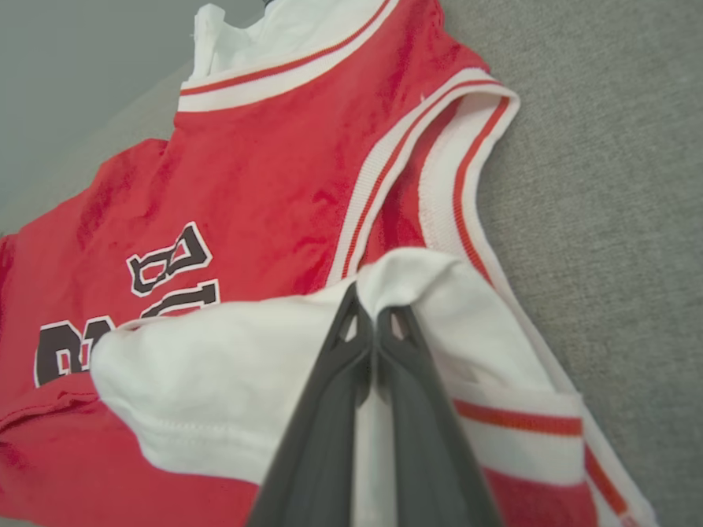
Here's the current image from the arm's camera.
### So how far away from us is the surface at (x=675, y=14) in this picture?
Roughly 0.118 m

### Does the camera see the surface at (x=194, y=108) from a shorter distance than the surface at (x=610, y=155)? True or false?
False

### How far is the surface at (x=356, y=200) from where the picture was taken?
Roughly 0.144 m

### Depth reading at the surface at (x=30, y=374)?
Roughly 0.246 m

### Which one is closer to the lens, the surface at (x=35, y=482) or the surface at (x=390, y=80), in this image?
The surface at (x=390, y=80)

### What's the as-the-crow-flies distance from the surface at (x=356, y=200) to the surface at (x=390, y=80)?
Roughly 0.054 m

